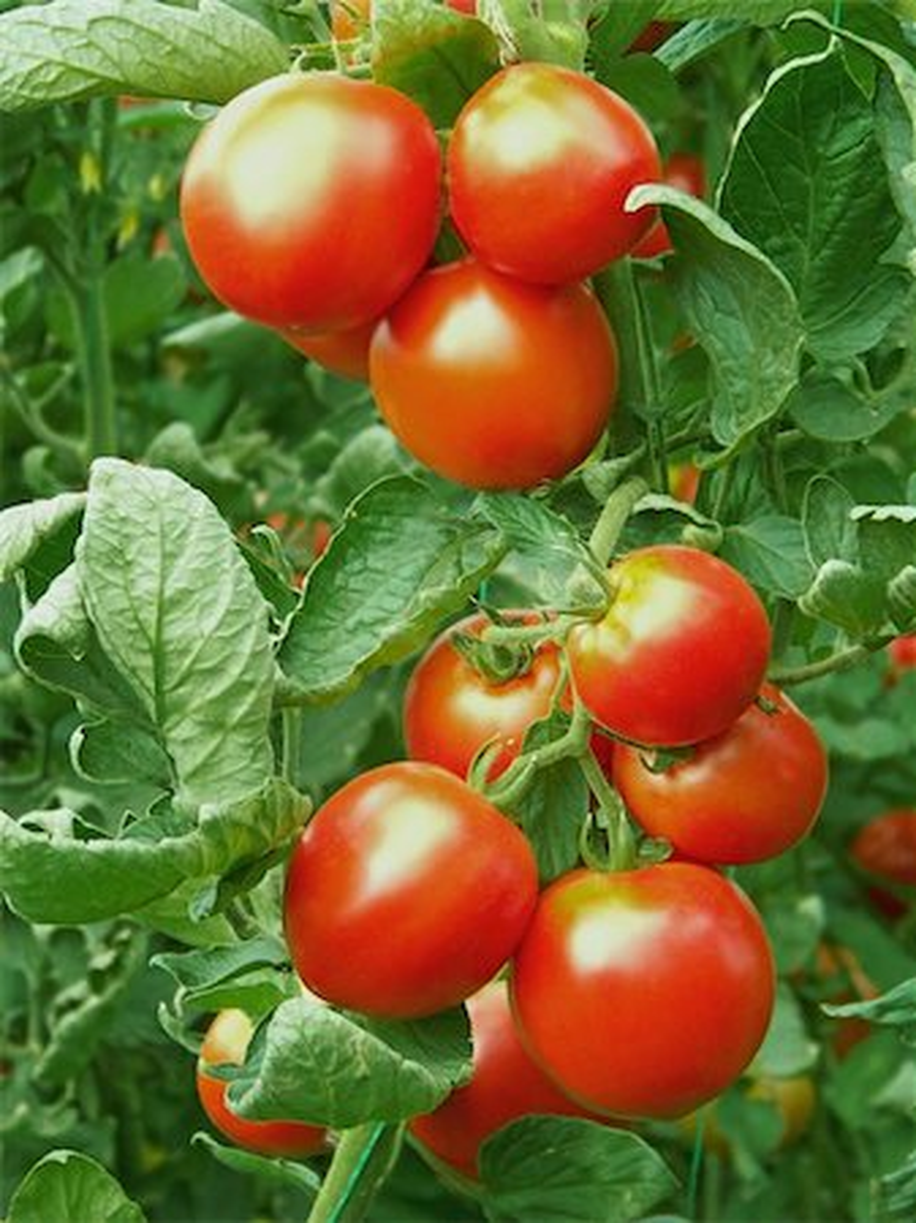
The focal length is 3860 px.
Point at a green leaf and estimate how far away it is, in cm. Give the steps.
Position in the image: (180, 626)
Opposite edges: (118, 460), (243, 794)
Size in the image = sqrt((243 - 118)^2 + (794 - 460)^2) = 357 px
Actual size: about 9.0 cm
Depth = focal length * actual size / size in the image = 3860 * 9.0 / 357 = 97.3 cm
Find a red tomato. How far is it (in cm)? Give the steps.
Position in the image: (645, 987)
Opposite edges: (515, 1012), (770, 960)
Size in the image = sqrt((770 - 515)^2 + (1012 - 960)^2) = 260 px
Actual size: about 6.9 cm
Depth = focal length * actual size / size in the image = 3860 * 6.9 / 260 = 102.4 cm
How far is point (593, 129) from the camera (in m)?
1.002
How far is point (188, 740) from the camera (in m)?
0.983
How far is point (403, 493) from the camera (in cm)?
105.0
